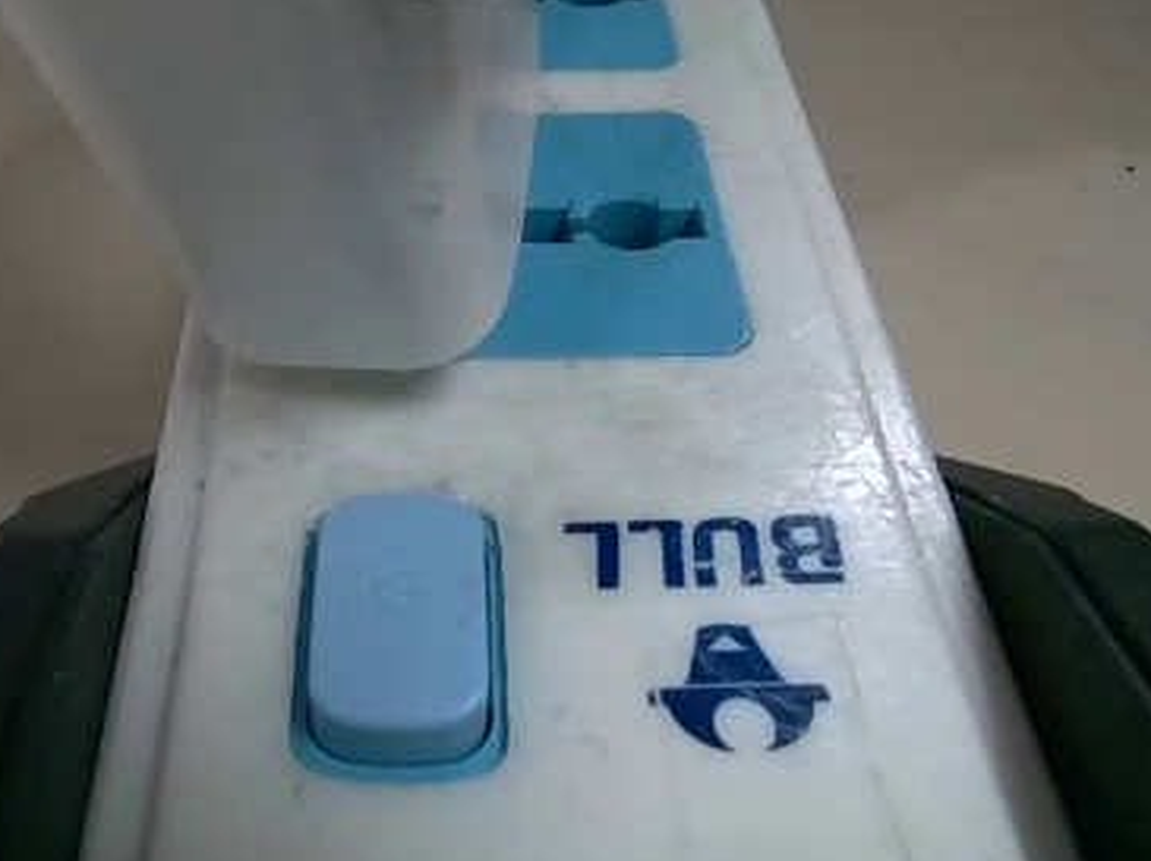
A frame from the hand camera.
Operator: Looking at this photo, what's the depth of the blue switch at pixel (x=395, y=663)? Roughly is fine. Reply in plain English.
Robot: Looks like 73mm.
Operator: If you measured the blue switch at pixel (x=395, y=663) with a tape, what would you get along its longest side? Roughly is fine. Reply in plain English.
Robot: I'd guess 18mm.
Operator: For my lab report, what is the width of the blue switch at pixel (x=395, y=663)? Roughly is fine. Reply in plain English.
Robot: Just about 12mm.
